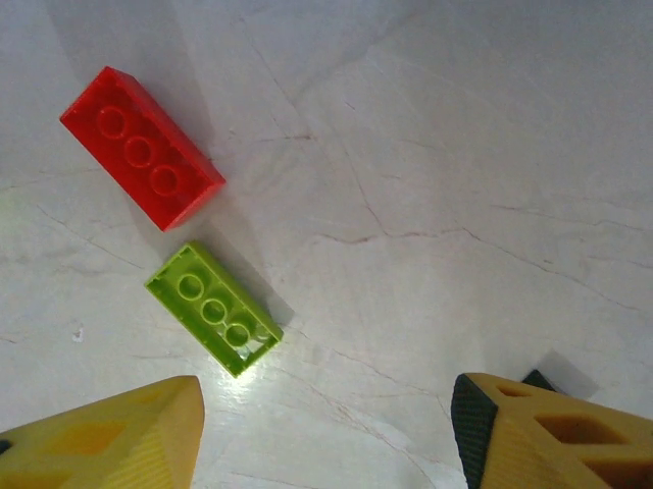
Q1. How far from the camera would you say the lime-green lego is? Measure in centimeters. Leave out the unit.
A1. 19.3

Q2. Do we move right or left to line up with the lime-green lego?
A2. left

